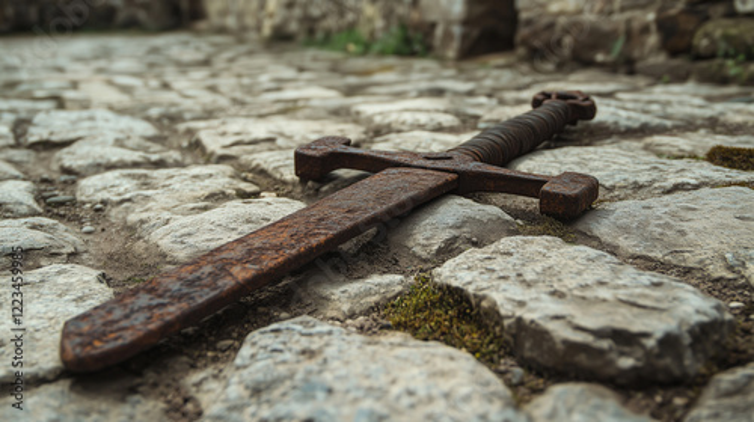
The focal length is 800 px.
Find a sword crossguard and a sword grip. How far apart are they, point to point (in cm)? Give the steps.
Sword crossguard: pixel (480, 159), depth ≈ 55.7 cm
Sword grip: pixel (528, 127), depth ≈ 61.2 cm
Gap in the image plane ≈ 5.2 cm
Depth gap = 61.2 - 55.7 = 5.5 cm
Distance = √(gap in the image plane² + depth gap²) = √(5.2² + 5.5²) = 7.6 cm
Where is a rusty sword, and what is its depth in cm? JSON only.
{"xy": [332, 228], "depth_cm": 45.8}
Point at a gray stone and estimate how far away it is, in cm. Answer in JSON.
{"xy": [590, 312], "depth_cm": 39.3}
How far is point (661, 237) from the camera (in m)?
0.48
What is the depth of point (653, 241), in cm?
47.6
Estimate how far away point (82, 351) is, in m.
0.38
